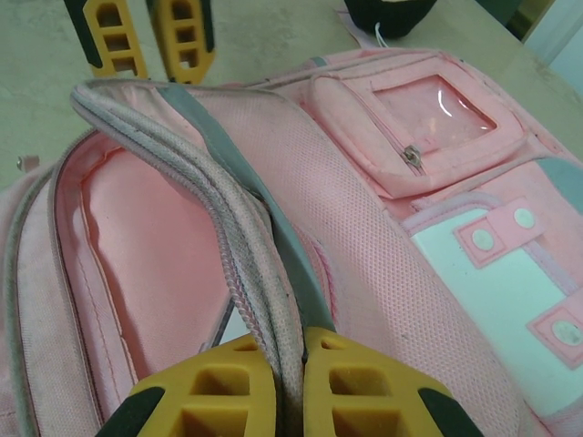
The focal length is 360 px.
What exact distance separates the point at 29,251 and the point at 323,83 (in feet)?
0.668

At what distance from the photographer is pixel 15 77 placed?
0.329m

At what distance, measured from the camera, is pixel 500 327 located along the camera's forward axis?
6.91 inches

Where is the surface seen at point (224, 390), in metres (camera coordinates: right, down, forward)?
(-0.014, 0.036, 0.073)

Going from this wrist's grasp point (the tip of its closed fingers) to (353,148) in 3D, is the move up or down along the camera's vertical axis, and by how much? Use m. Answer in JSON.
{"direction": "up", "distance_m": 0.079}

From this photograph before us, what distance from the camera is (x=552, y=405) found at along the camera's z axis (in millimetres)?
160

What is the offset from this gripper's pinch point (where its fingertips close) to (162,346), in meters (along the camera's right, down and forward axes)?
(-0.055, 0.018, 0.053)

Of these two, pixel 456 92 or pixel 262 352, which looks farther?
pixel 456 92

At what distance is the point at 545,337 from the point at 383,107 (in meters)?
0.175

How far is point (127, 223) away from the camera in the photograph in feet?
0.558

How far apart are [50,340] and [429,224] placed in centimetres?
18.8

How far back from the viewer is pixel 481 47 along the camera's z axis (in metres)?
0.498

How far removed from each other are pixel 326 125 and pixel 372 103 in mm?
47

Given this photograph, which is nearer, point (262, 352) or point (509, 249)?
point (262, 352)

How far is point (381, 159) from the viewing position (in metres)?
0.220

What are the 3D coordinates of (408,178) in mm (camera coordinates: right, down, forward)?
(70, -23, 216)

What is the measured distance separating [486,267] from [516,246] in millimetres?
28

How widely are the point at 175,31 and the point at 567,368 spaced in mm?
248

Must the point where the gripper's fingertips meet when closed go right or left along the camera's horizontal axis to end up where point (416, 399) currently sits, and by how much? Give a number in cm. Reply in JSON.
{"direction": "right", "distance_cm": 2.0}

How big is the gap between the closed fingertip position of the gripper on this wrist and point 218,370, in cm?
2.8

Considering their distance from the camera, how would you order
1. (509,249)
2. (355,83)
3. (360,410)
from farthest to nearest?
(355,83) > (509,249) > (360,410)

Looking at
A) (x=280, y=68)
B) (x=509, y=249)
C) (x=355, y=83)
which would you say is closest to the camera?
(x=509, y=249)

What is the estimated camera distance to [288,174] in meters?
0.194

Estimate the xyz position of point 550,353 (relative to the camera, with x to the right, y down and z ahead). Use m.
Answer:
(0.125, 0.066, 0.171)

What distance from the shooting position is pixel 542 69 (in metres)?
0.487

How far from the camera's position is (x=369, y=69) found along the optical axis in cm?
28.5

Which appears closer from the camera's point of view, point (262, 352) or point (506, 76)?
point (262, 352)
